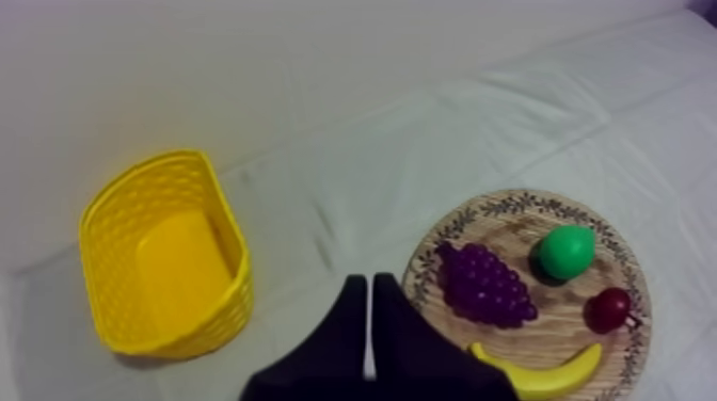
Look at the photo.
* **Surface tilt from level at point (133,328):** 75°
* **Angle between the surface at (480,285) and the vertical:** 70°
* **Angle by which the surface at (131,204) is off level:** 86°
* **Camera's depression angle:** 58°
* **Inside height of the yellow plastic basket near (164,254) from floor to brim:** 0.11m
